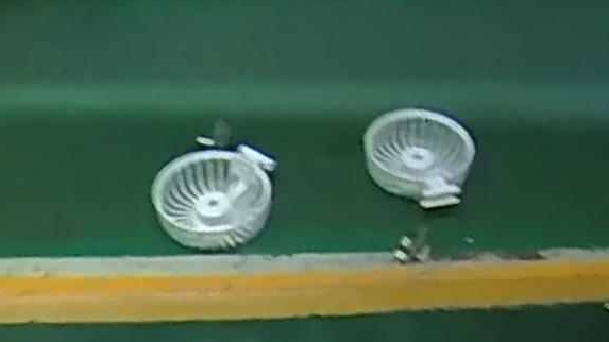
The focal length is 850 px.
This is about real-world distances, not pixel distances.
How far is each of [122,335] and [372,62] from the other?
28.01 inches

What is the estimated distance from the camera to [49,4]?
39.93 inches

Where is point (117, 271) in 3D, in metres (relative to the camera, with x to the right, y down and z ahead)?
(-0.140, 0.075, 0.644)

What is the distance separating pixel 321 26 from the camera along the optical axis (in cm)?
122.3

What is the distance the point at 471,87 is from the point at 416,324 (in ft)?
1.61

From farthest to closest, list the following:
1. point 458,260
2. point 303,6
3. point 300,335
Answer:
point 303,6
point 458,260
point 300,335

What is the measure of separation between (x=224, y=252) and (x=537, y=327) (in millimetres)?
240

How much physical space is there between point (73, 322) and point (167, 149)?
0.841ft

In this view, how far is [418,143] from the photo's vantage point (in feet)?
2.32

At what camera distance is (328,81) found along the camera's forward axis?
1.32 metres

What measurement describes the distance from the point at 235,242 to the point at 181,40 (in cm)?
74.6

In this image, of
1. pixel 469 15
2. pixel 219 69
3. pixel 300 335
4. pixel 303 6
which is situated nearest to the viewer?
pixel 300 335

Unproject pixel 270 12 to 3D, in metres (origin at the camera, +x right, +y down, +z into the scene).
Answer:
(-0.049, -0.231, 1.240)

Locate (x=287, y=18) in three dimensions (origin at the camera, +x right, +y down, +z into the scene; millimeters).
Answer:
(-25, -223, 1245)

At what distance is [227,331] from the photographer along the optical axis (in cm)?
61.3

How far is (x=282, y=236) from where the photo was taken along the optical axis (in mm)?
874

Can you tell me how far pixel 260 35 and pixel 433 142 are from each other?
632 millimetres

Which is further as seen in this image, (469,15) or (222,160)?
(469,15)

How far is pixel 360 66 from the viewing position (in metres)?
1.25

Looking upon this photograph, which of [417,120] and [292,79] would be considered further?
[292,79]

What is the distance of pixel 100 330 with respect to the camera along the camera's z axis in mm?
612

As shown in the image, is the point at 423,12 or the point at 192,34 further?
the point at 192,34

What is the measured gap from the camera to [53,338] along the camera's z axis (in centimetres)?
60.5
